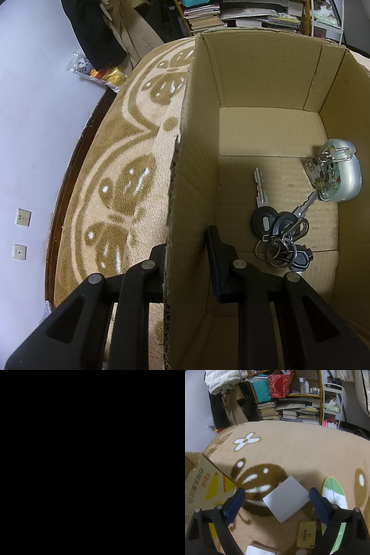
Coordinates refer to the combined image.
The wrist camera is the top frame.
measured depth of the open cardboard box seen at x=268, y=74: 13.6 cm
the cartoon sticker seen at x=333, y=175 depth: 10.9 cm
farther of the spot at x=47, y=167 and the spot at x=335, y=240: the spot at x=47, y=167
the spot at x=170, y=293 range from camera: 6.4 cm
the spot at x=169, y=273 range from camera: 6.5 cm
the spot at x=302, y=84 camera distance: 13.3 cm
